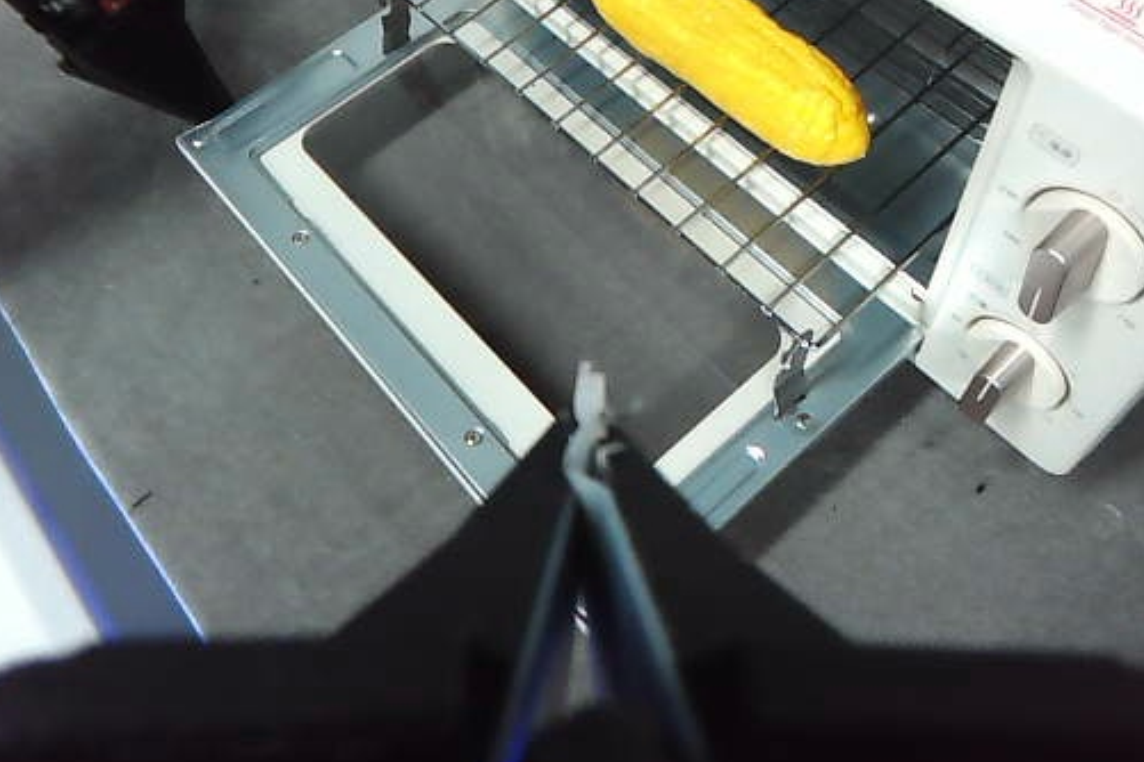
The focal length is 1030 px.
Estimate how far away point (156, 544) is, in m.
0.411
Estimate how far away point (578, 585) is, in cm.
11.4
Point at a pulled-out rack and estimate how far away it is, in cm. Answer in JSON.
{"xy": [635, 149], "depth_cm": 45.3}
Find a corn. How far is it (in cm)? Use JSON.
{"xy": [729, 42], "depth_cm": 37.1}
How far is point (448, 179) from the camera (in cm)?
49.2
